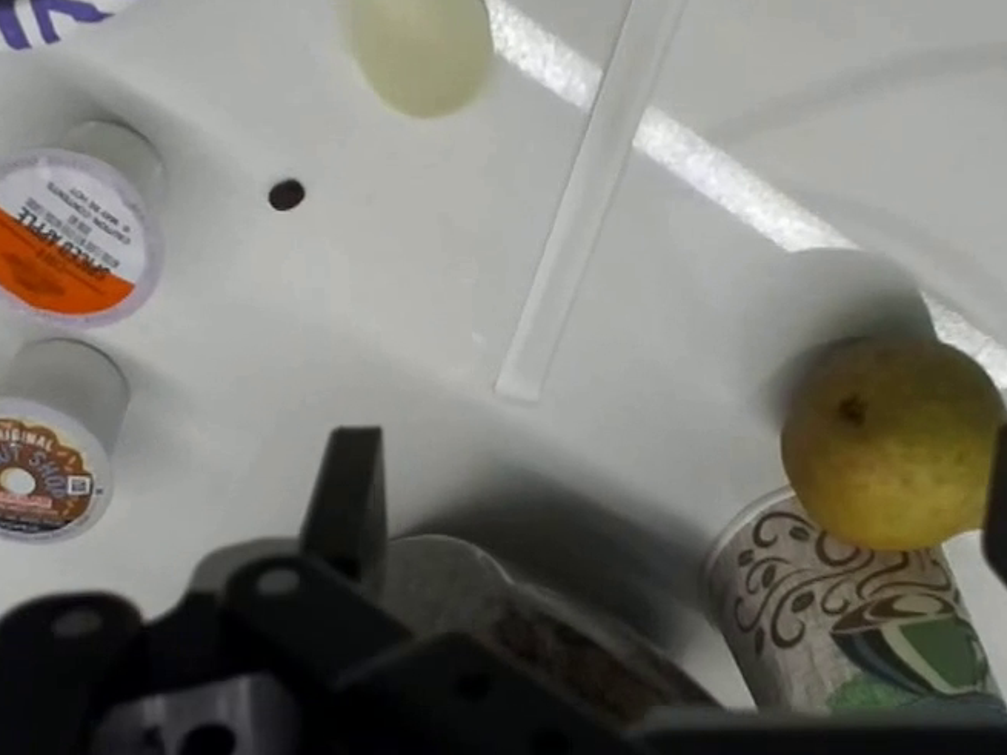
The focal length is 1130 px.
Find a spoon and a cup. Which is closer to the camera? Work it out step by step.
Spoon: pixel (420, 29), depth ~ 30.8 cm
Cup: pixel (837, 614), depth ~ 35.0 cm
Depths: 30.8 < 35.0
Answer: spoon
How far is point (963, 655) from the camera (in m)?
0.336
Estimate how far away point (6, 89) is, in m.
0.314
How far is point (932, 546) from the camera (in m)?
0.337
